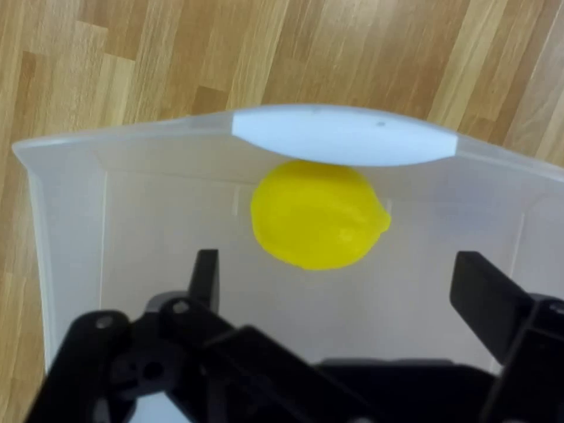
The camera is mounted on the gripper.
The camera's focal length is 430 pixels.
- Depth estimate for the spot at [152, 247], please.
- 235 mm
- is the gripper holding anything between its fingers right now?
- No, there's nothing gripped between the fingers.
- How much depth separates the handle at [343, 136] from the spot at [0, 59]?
- 191 mm
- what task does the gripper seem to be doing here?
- picking or placing a lemon
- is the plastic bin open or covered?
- open, no lid on it
